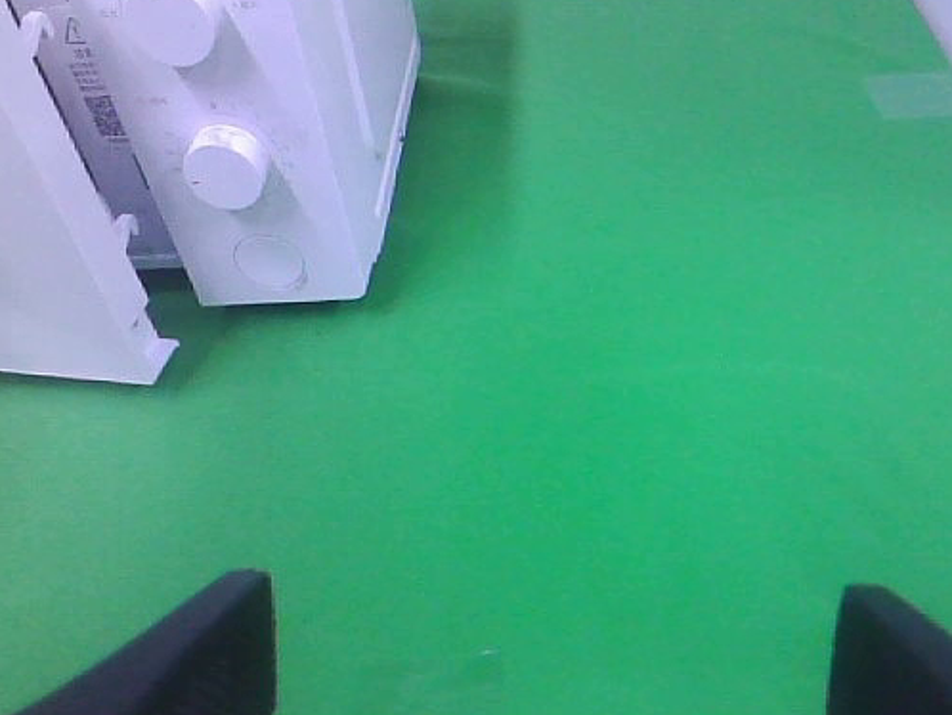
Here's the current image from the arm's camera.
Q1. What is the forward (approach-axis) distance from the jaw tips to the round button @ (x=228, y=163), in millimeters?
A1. ~350 millimeters

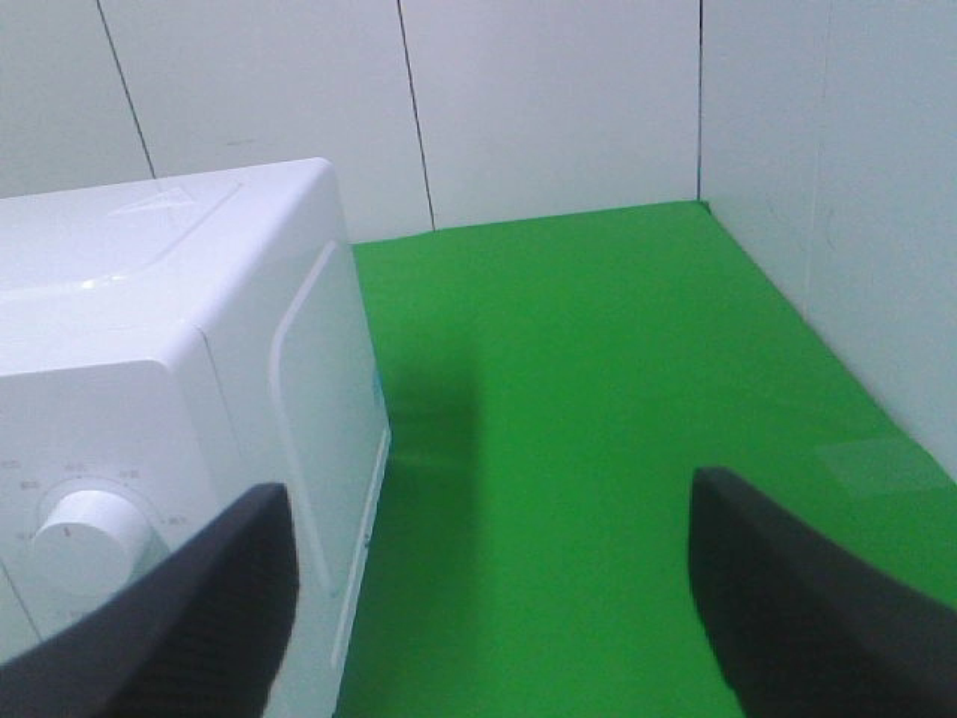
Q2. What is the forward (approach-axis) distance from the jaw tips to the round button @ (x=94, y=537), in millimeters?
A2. ~126 millimeters

